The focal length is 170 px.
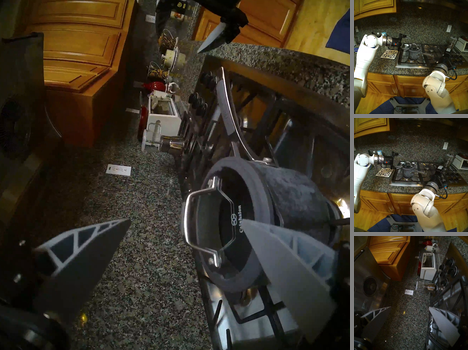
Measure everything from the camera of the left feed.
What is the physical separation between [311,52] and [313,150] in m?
1.525

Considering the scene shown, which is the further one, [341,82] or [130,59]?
[130,59]

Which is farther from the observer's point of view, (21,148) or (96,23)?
(96,23)

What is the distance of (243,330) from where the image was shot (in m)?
0.265

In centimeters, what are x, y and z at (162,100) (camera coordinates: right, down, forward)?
(-9.0, -51.2, 116.3)

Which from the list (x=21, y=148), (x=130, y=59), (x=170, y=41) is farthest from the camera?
(x=130, y=59)

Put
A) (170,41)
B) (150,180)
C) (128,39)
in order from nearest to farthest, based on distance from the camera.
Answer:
1. (150,180)
2. (128,39)
3. (170,41)

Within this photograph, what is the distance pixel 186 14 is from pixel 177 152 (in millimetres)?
1500

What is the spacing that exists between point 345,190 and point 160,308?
50.3 cm

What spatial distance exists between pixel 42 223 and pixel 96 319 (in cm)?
35.3

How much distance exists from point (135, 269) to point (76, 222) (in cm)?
25.9

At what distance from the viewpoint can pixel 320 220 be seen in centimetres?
14.7

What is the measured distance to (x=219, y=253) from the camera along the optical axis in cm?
18.4

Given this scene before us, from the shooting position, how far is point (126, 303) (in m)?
0.422

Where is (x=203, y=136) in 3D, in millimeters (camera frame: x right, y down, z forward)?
(95, -131, 580)

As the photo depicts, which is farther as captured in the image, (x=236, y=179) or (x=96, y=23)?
(x=96, y=23)

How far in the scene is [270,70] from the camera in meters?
0.312

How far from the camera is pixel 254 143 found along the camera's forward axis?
306mm

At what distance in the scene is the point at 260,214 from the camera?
0.443ft

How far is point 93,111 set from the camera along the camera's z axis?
0.799m

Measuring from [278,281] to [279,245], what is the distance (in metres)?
0.018

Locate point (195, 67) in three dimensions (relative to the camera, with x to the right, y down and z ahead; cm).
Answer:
(10.4, -55.7, 84.4)

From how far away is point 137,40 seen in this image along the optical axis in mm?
1633
